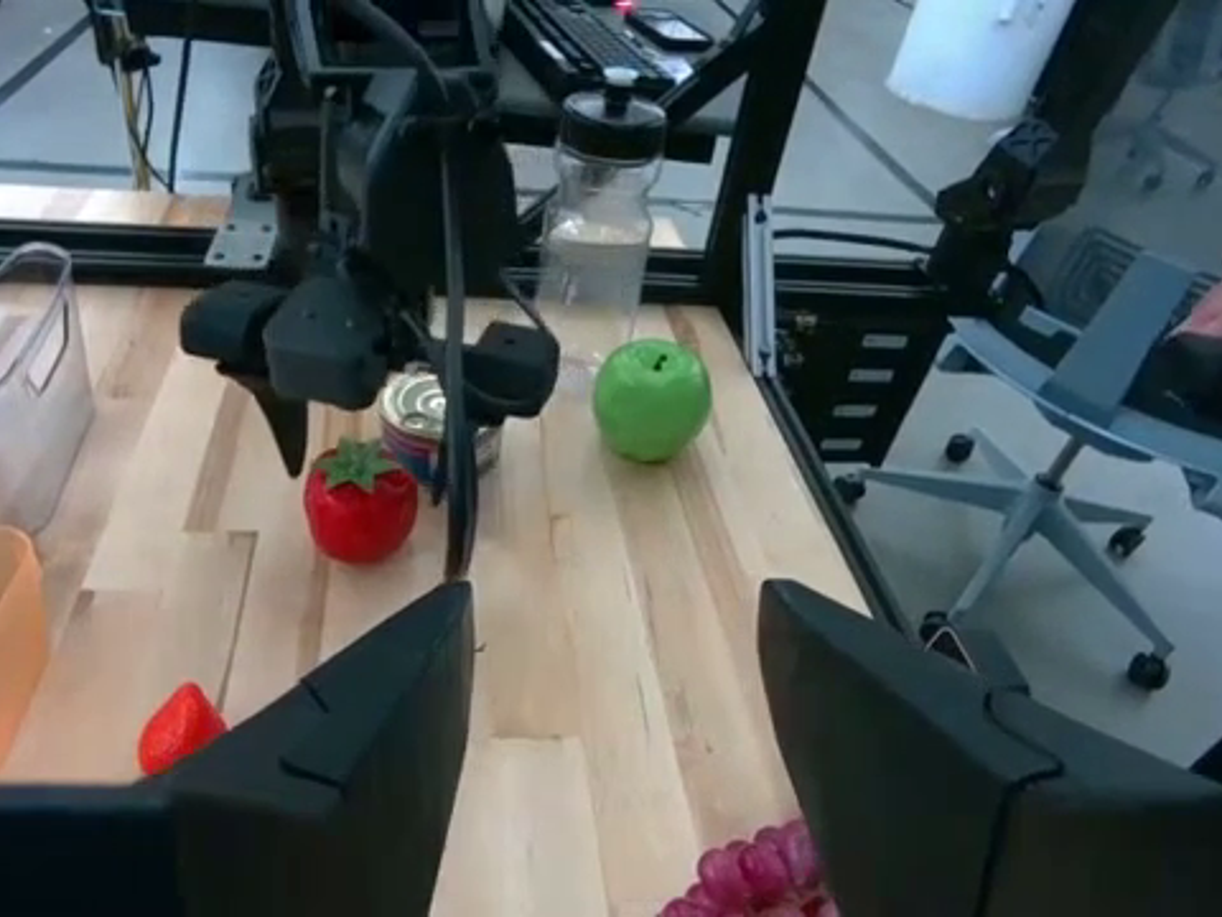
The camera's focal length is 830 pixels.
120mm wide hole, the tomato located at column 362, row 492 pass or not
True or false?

True.

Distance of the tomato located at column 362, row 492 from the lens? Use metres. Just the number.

0.443

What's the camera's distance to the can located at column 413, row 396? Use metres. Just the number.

0.537

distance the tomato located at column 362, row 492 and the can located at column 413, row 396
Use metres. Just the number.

0.112

